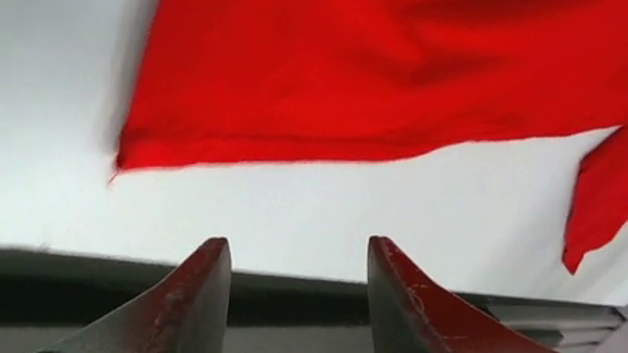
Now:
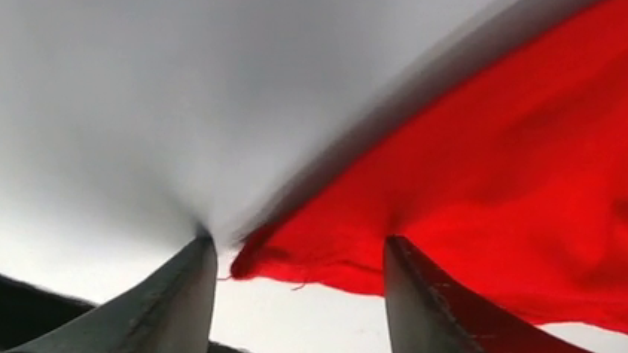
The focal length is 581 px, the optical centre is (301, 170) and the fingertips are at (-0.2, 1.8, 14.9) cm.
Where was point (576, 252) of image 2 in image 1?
[393, 58]
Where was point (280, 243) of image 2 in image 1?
[139, 121]
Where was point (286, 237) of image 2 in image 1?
[140, 112]
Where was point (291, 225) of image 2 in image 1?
[139, 96]
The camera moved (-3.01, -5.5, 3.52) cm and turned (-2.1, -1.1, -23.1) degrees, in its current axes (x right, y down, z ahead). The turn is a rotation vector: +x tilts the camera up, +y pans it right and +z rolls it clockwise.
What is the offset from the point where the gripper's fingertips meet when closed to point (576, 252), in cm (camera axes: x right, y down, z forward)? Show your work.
Same point in image 1: (393, 58)
Lens distortion: small
Corrected for the turn = (393, 58) rotated by (2.1, 1.1, 23.1) degrees = (446, 84)
Shift in y = 84 − 252 = -168 px
Pixels from centre = 84 − 170 = -86 px
Depth = (focal length × move down − pixels from centre × move ahead) ÷ shift = (581 × (-5.5) − (-86) × 3.52) ÷ (-168) = (-3195.5 − (-302.72)) ÷ (-168) = -2892.78 ÷ (-168) = 17.2 cm
Right of the camera = (x − centre x) × depth ÷ focal length = (576 − 301) × 17.2 ÷ 581 = 8.1 cm
Down from the camera = (y − centre y) × depth ÷ focal length = (252 − 170) × 17.2 ÷ 581 = 2.4 cm
From the fingertips = (right, down, depth) − fingertips = (8.1, 2.4, 17.2) − (-0.2, 1.8, 14.9) = (8.3, 0.6, 2.3) cm
Between the fingers? no
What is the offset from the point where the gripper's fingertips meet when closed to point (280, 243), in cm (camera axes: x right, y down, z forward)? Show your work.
Same point in image 1: (139, 121)
Lens distortion: small
Corrected for the turn = (139, 121) rotated by (2.1, 1.1, 23.1) degrees = (186, 43)
Shift in y = 43 − 243 = -200 px
Pixels from centre = 43 − 170 = -127 px
Depth = (focal length × move down − pixels from centre × move ahead) ÷ shift = (581 × (-5.5) − (-127) × 3.52) ÷ (-200) = (-3195.5 − (-447.04)) ÷ (-200) = -2748.46 ÷ (-200) = 13.7 cm
Right of the camera = (x − centre x) × depth ÷ focal length = (280 − 301) × 13.7 ÷ 581 = -0.5 cm
Down from the camera = (y − centre y) × depth ÷ focal length = (243 − 170) × 13.7 ÷ 581 = 1.7 cm
From the fingertips = (right, down, depth) − fingertips = (-0.5, 1.7, 13.7) − (-0.2, 1.8, 14.9) = (-0.3, -0.1, -1.2) cm
Between the fingers? yes
